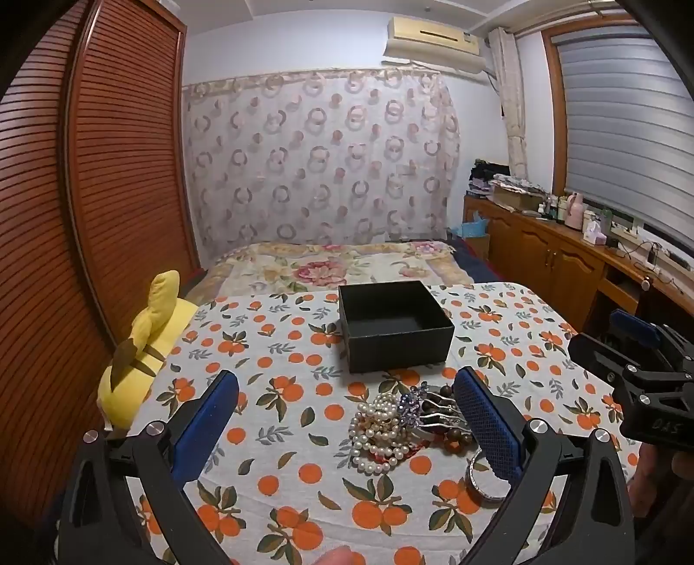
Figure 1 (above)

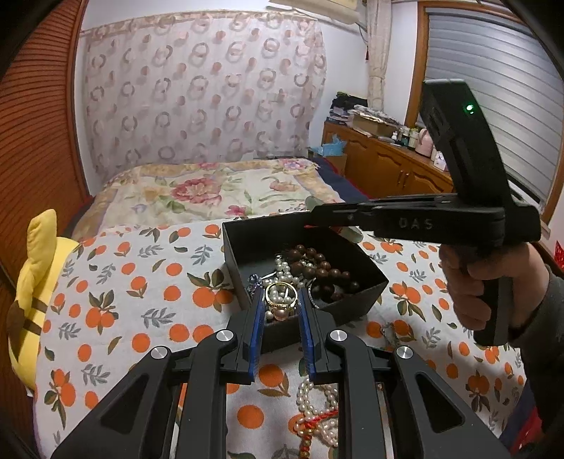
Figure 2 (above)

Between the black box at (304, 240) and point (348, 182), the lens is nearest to the black box at (304, 240).
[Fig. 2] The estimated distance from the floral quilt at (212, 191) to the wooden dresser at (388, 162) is 1291 mm.
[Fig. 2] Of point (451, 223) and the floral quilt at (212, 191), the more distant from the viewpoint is the floral quilt at (212, 191).
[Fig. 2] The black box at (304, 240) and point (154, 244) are 207 mm apart.
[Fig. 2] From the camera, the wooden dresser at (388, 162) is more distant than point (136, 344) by 1293 mm.
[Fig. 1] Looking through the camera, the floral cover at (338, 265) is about 1331 mm away.
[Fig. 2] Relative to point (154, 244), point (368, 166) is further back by 1381 mm.
